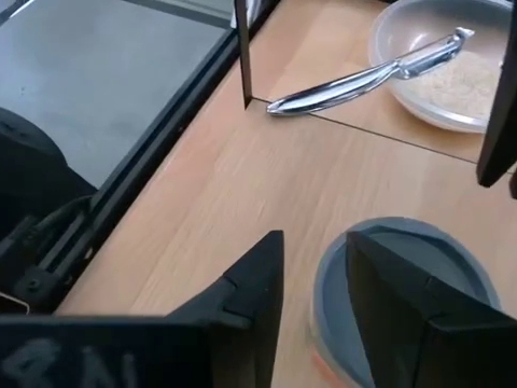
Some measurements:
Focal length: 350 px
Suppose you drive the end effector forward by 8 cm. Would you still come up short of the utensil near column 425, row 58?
Yes.
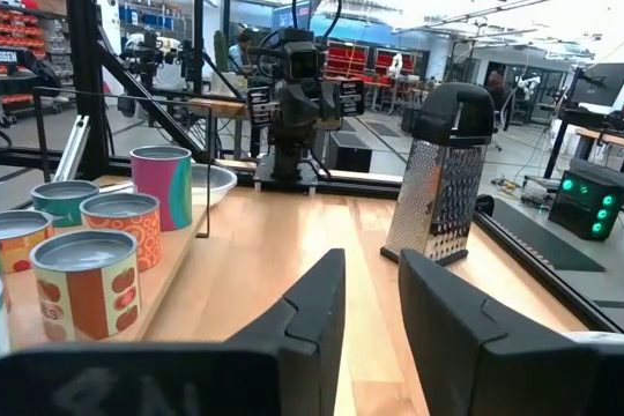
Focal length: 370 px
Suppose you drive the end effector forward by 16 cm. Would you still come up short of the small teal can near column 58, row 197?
Yes.
